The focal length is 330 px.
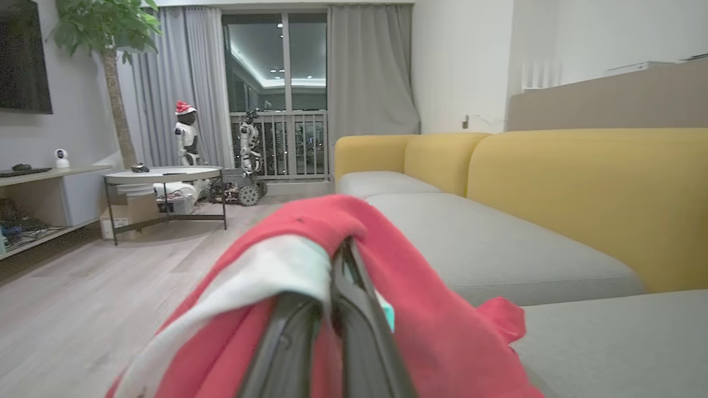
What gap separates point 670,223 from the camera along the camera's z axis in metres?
0.829

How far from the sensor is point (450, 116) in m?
2.879

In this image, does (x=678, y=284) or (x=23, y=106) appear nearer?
(x=678, y=284)

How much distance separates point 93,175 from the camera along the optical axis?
6.791 feet

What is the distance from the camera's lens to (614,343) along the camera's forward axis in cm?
52.1

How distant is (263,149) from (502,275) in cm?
346.7

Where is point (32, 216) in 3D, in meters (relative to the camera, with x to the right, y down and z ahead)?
(-1.920, 0.106, 1.820)

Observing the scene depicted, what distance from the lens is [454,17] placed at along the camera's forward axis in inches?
109.63

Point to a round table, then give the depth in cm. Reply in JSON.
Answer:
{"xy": [166, 179], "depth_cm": 213.9}

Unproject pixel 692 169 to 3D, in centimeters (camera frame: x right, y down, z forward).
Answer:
(76.5, -6.6, 79.4)

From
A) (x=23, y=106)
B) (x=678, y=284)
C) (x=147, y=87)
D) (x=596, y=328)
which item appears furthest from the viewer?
(x=147, y=87)

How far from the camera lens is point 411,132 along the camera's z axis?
381.1 centimetres

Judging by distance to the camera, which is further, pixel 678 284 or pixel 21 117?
pixel 21 117

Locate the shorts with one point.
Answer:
(432, 322)

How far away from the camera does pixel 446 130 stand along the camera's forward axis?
9.746ft

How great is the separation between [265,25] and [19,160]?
2.927m

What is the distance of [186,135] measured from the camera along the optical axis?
334.0cm

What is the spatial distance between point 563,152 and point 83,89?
126.97 inches

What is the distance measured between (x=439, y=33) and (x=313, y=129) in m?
1.769
